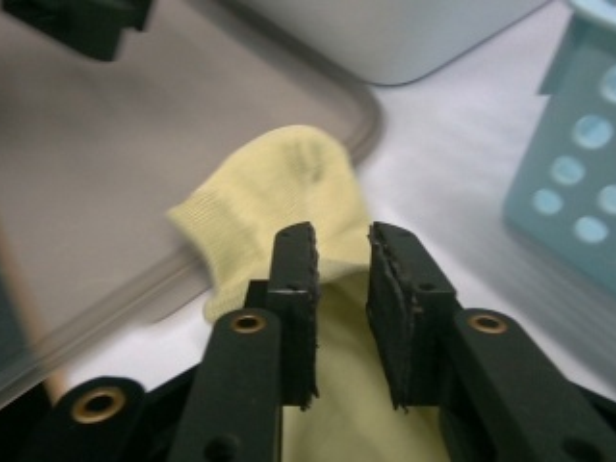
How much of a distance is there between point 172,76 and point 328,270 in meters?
0.160

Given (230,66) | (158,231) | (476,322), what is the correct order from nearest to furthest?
(476,322)
(158,231)
(230,66)

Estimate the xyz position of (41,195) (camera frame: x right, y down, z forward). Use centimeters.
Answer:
(-11.5, -1.5, 17.9)

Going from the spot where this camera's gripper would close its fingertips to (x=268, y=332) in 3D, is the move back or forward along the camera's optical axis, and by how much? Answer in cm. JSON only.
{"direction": "back", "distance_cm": 4.8}

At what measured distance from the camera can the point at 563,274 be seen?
5.73 inches

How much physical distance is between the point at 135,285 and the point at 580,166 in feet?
0.488

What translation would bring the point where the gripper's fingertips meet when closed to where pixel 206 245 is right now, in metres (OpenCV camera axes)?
(-0.041, -0.002, 0.026)

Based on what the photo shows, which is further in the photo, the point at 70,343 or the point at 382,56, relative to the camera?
the point at 382,56

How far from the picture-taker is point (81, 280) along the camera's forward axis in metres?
0.154

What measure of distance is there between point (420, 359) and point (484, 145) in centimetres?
13.7

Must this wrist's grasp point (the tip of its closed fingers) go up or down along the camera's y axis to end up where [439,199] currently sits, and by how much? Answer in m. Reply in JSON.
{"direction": "up", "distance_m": 0.019}

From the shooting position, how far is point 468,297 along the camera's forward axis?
0.470 ft

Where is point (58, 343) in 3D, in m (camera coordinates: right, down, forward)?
(-0.083, 0.038, 0.138)

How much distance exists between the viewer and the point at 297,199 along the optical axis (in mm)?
153

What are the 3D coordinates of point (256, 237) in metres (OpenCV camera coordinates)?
(-0.017, 0.002, 0.143)

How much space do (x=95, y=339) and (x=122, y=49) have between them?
176mm

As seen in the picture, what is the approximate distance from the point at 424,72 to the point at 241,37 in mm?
106

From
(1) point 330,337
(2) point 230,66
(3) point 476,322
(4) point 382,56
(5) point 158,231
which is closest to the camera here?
(3) point 476,322

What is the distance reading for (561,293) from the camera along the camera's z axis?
0.464ft

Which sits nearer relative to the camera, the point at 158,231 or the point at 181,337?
the point at 181,337

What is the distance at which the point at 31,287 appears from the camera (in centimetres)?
15.3

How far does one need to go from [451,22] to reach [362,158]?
74mm

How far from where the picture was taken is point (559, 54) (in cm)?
10.5

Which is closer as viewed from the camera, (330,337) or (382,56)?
(330,337)

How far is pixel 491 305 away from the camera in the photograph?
141mm

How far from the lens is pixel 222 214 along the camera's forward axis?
0.471 ft

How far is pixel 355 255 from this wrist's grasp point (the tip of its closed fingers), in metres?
0.020
